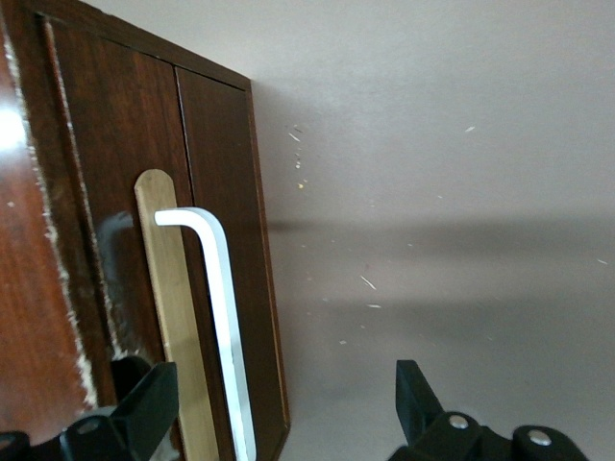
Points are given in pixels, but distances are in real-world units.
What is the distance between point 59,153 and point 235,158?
0.151 metres

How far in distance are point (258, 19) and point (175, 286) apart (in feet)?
0.774

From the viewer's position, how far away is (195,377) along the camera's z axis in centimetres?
20.1

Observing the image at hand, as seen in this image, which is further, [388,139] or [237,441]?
[388,139]

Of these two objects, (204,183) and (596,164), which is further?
(596,164)

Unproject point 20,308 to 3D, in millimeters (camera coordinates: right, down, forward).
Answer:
(-119, 31, 152)

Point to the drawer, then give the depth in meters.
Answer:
(216, 241), 0.178 meters

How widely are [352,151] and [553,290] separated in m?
0.195

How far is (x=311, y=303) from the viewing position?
346 millimetres

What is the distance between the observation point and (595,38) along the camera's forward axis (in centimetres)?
25.2

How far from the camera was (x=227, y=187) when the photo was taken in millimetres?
266

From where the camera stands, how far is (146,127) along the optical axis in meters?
0.181

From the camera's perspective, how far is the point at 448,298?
31.4 cm

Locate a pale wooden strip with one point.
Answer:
(174, 307)

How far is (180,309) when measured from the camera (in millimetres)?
191

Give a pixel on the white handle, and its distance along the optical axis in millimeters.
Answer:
(223, 318), 185 millimeters

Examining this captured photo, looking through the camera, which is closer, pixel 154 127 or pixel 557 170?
pixel 154 127

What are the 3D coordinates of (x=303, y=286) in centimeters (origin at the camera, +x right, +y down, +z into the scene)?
(-0.7, 4.8, 34.4)

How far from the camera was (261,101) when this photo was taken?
316 millimetres

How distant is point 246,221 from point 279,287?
0.274 ft
